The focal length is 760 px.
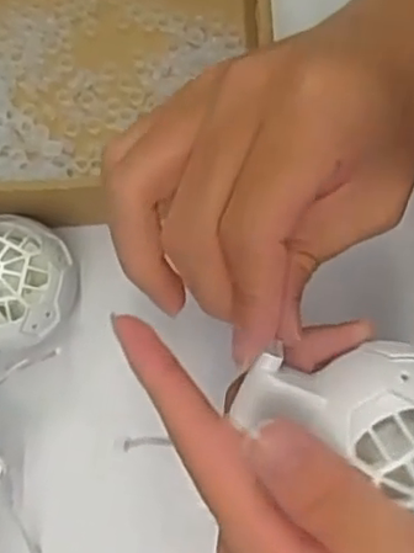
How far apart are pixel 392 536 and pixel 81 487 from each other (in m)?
0.202

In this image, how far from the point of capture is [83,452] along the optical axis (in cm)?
38.4

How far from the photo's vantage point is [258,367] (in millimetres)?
237

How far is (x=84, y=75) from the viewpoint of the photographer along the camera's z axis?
412 mm

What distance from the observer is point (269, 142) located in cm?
21.4

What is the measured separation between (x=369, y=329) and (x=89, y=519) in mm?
191

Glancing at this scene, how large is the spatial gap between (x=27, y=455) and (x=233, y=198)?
0.216 metres

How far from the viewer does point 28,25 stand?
16.46 inches

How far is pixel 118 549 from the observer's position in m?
0.376

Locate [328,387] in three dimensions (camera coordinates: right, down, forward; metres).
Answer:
(0.037, 0.033, 0.237)

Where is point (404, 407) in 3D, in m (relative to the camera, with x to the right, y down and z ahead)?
(0.058, 0.037, 0.226)

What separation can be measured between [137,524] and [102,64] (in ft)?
0.788

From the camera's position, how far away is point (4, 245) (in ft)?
1.131

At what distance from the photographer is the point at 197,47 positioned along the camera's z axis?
0.415 metres

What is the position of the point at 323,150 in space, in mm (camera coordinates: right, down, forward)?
(33, -36, 214)

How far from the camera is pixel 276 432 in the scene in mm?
214

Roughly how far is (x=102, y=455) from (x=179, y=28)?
232mm
